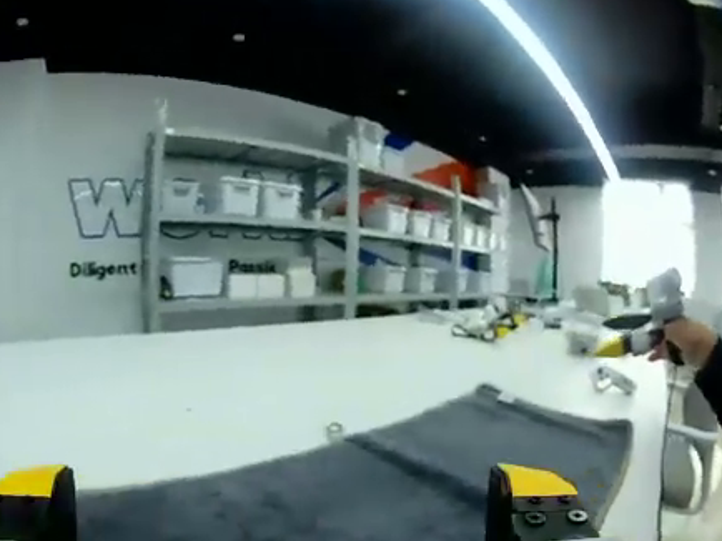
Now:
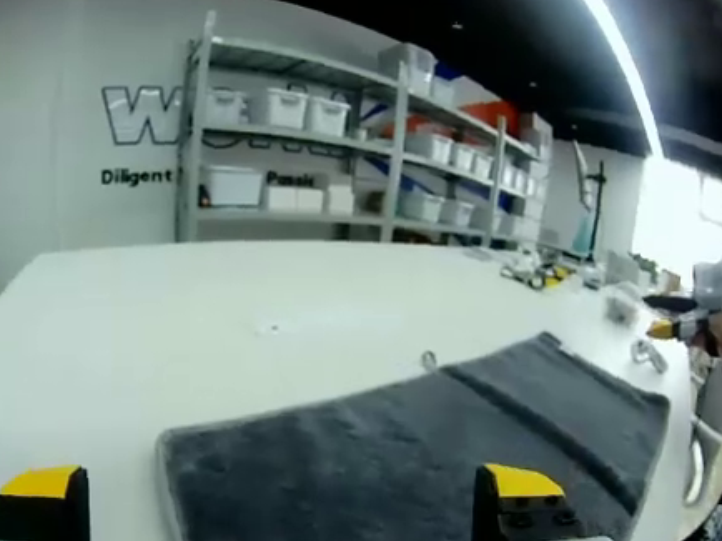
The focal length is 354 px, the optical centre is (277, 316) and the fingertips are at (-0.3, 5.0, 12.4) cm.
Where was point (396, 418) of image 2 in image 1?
[272, 489]
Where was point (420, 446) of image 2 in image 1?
[286, 515]
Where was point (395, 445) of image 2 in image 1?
[260, 514]
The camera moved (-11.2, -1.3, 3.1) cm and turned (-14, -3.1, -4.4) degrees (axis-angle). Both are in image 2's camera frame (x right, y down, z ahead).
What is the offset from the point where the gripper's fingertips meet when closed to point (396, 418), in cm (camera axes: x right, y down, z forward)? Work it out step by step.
Same point in image 1: (272, 489)
Lens distortion: too large to triangulate
Estimated depth ≈ 32.0 cm
Right of the camera ≈ 11.6 cm
Down from the camera ≈ 9.9 cm
From the fingertips = (right, down, depth) − fingertips = (11.6, 9.9, 32.0) − (-0.3, 5.0, 12.4) = (11.9, 4.9, 19.6) cm
If I closed now, would that point be between the fingertips? no
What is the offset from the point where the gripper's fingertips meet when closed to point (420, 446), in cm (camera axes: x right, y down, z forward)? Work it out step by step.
Same point in image 1: (286, 515)
Lens distortion: too large to triangulate
Estimated depth ≈ 28.3 cm
Right of the camera ≈ 12.8 cm
Down from the camera ≈ 11.7 cm
From the fingertips = (right, down, depth) − fingertips = (12.8, 11.7, 28.3) − (-0.3, 5.0, 12.4) = (13.1, 6.7, 15.9) cm
If I closed now, would that point be between the fingertips? no
